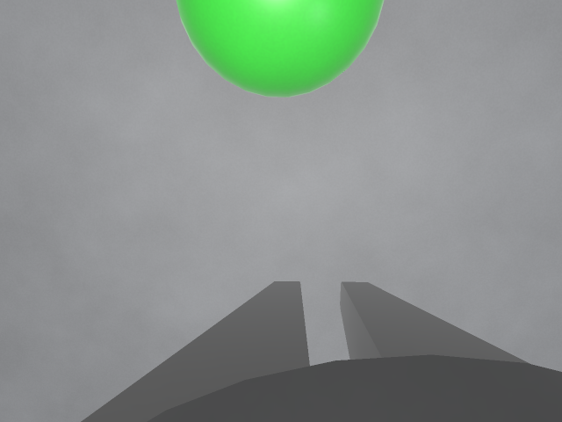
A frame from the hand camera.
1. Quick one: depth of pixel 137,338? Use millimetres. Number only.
188
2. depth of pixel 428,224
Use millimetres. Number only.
167
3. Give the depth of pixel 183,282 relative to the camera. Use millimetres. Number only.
179
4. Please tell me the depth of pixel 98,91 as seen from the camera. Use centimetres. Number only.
15.6
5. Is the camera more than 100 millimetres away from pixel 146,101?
Yes
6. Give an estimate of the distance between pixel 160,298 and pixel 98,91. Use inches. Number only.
4.0
